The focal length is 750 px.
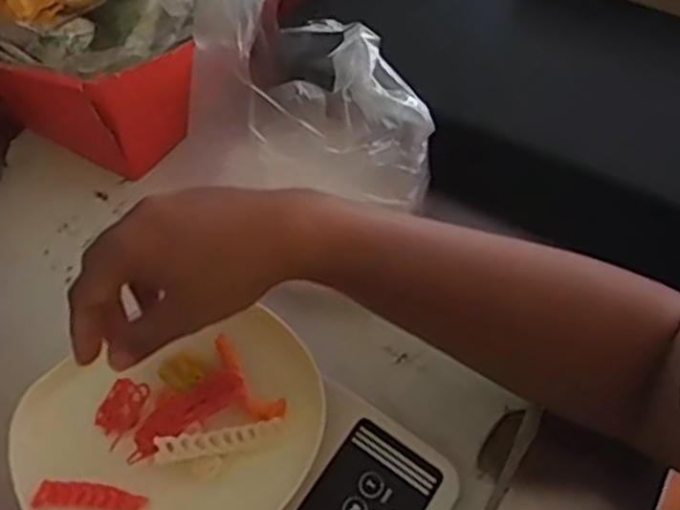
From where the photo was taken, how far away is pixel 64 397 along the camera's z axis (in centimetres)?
44.1

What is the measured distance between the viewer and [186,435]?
41.2 centimetres

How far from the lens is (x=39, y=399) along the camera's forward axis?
0.44m

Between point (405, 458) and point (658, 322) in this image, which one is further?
point (405, 458)

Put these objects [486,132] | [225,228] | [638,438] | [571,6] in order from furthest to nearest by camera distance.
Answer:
[571,6]
[486,132]
[638,438]
[225,228]

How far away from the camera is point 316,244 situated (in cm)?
36.6

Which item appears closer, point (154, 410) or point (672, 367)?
point (672, 367)

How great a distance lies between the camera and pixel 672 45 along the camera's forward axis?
20.37 inches

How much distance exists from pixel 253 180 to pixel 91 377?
14.3 cm

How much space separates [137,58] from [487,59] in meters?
0.26

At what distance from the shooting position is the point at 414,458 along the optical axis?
43.5 centimetres

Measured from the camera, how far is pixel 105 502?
0.41 m

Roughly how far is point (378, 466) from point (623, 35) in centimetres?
34.7

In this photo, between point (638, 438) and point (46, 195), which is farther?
point (46, 195)

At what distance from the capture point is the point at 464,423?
1.527 feet

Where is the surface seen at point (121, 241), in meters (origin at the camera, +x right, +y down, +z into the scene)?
(-0.105, -0.008, 0.374)

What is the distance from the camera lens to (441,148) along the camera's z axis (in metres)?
0.51

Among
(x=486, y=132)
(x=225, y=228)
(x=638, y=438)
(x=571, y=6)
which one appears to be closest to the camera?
(x=225, y=228)

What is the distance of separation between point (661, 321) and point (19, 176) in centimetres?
47.8

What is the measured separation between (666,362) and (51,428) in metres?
0.32

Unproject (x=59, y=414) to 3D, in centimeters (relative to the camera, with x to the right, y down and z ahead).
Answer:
(-15.2, 8.4, 43.6)

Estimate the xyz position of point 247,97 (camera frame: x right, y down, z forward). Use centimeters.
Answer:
(-5.3, -9.2, 43.2)

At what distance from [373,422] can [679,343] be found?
6.79 inches
